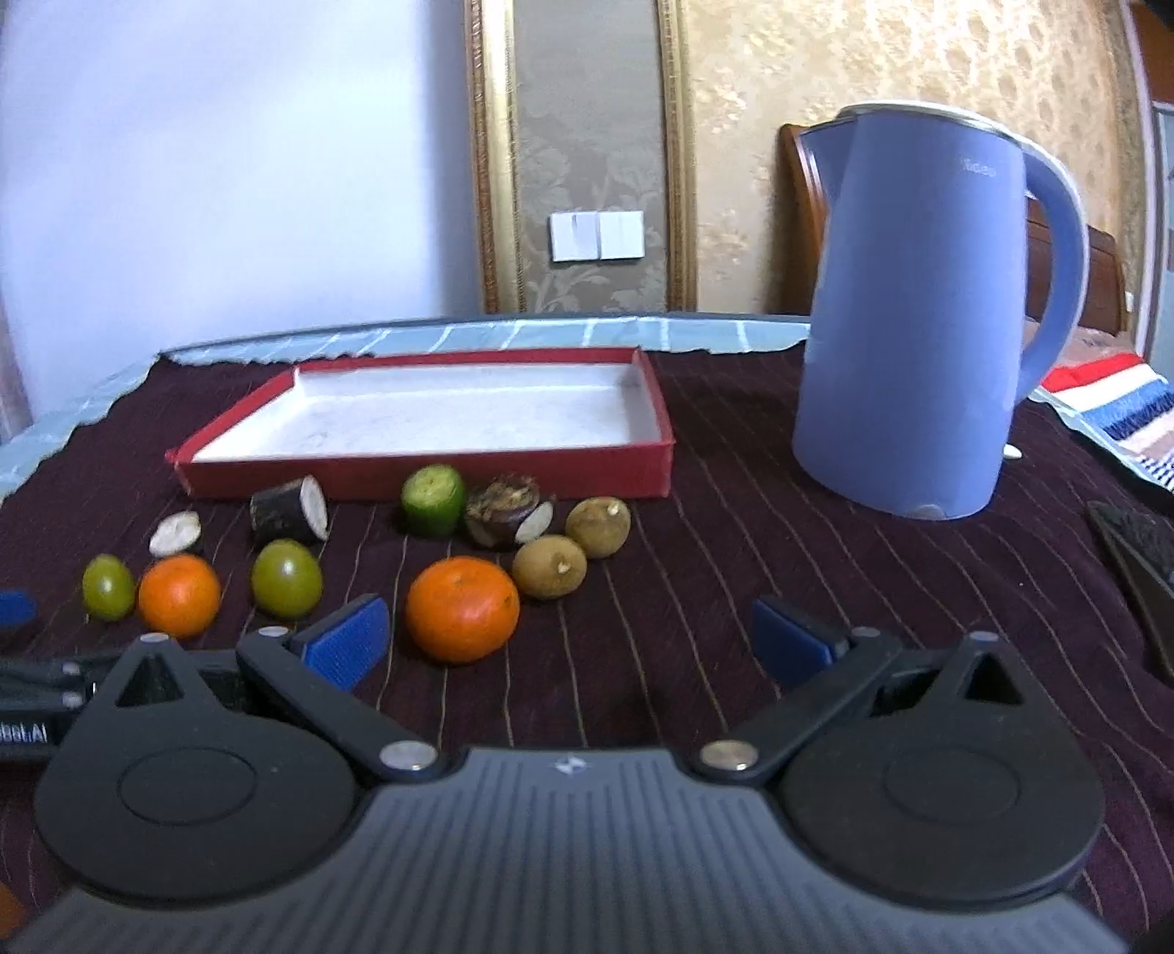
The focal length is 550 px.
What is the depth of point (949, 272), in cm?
21.5
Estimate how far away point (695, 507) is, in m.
0.286
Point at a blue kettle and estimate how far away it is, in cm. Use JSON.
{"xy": [919, 369], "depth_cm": 24.2}
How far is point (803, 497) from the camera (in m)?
0.292
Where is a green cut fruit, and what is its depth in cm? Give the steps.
Pixel: (434, 492)
Edges: (432, 464), (432, 536)
Apparent size = 536 - 464 = 72 px
Actual size ≈ 3.7 cm
Distance from the camera = focal length × actual size / apparent size = 550 × 3.7 / 72 = 28.3 cm
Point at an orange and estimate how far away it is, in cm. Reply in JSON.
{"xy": [462, 607], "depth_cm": 19.2}
